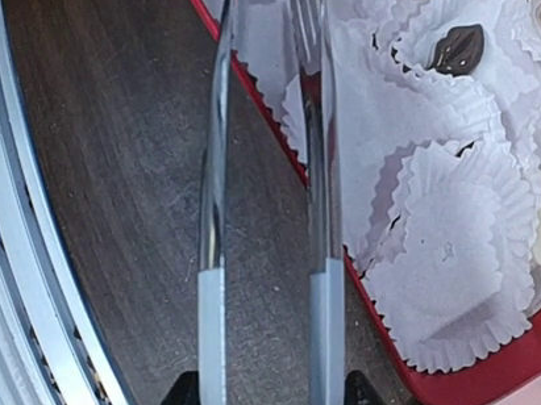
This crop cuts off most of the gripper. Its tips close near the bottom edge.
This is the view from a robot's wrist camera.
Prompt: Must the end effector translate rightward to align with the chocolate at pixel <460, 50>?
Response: Yes

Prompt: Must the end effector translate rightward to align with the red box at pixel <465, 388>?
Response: Yes

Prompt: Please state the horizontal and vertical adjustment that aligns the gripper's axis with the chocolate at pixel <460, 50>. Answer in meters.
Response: Right 0.076 meters; up 0.058 meters

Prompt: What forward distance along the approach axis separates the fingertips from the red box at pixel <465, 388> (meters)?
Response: Approximately 0.018 meters

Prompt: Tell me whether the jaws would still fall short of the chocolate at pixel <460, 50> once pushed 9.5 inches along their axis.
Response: No

